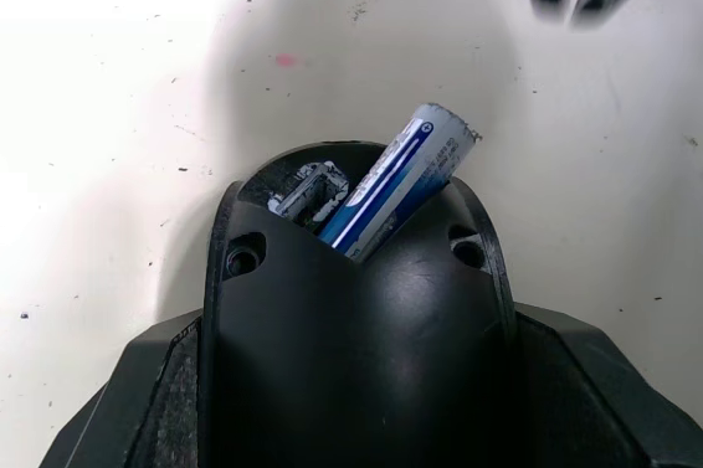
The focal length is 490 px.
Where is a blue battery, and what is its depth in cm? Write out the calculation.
Position in the image: (417, 165)
Endpoints: (374, 165), (422, 203)
Size in pixels = √((422 - 374)² + (203 - 165)²) = 61 px
Actual size ≈ 1.2 cm
Distance from the camera = focal length × actual size / size in pixels = 490 × 1.2 / 61 = 9.6 cm
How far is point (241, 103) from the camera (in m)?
0.135
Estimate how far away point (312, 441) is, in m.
0.076
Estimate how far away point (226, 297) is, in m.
0.084
